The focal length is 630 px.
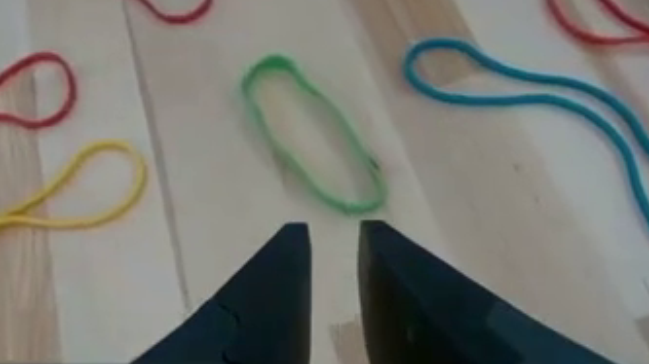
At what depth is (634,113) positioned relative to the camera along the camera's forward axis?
0.232m

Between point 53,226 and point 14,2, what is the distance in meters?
0.119

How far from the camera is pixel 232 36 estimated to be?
0.260m

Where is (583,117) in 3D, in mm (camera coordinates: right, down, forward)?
(93, -24, 233)

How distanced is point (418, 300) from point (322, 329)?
134mm

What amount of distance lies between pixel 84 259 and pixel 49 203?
29mm

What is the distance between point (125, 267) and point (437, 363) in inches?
6.67

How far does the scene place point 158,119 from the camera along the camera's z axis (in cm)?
24.5

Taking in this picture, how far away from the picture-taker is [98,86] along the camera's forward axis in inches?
9.99

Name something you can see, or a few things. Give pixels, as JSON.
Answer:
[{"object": "green band", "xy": [316, 133]}]

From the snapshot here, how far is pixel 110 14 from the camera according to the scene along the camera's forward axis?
10.63 inches

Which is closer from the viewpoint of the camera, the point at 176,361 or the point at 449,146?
the point at 176,361

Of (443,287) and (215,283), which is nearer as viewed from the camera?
(443,287)

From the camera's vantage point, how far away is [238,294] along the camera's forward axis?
3.04 inches

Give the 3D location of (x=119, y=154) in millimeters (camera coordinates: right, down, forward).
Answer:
(-79, -11, 239)

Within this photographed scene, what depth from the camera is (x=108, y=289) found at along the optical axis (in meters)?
0.217

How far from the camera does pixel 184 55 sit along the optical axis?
0.257m

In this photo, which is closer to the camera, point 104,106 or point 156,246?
point 156,246
